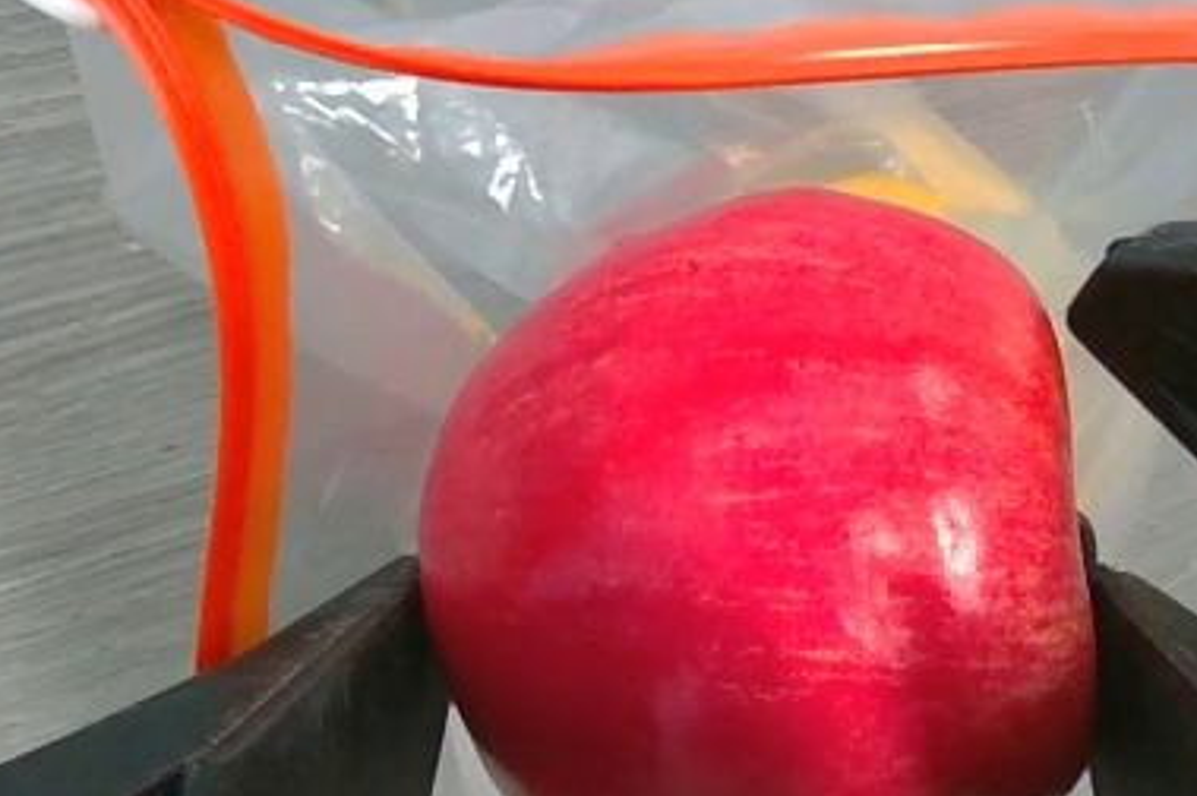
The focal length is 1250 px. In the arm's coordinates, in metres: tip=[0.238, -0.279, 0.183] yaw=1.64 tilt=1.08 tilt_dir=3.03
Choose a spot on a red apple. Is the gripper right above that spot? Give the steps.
Red apple: pixel (756, 592)
Where the gripper would land: (755, 594)
Offset right in the image ≈ -0.014 m
Offset up in the image ≈ -0.003 m
Image right, in the arm's axes = (cos(yaw), sin(yaw)) = (cos(1.64), sin(1.64)) = (-0.069, 0.998)
Image up, in the arm's axes = (-sin(yaw), cos(yaw)) = (-0.998, -0.069)
Move = offset right × image right + offset up × image up = -0.014 × (-0.069, 0.998) + (-0.003) × (-0.998, -0.069) = (0.004, -0.014) m
New position = tip + move = (0.238, -0.279) + (0.004, -0.014) = (0.242, -0.293) m
Distance to move = √(0.004² + (-0.014)²) = 0.015 m
Lined up (within 0.02 m)? 0.015 < 0.02, so yes
